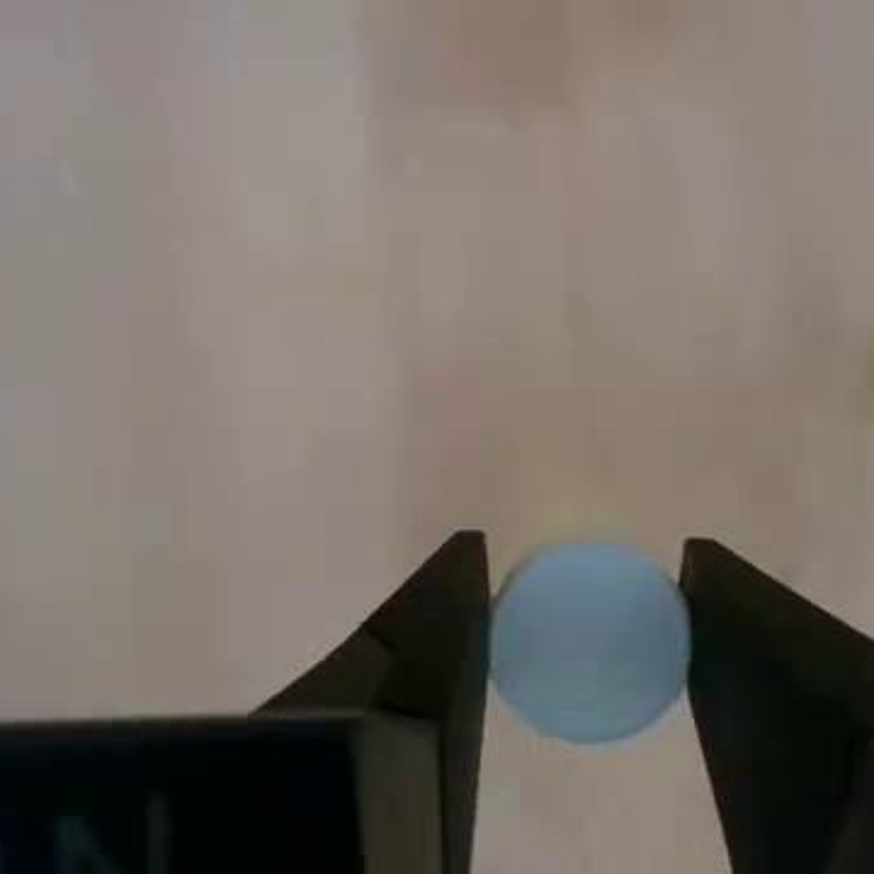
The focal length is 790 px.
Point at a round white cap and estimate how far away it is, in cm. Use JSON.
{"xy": [593, 634], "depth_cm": 9.0}
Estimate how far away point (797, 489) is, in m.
0.184
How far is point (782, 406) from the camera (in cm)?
18.2
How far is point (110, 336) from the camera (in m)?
0.173
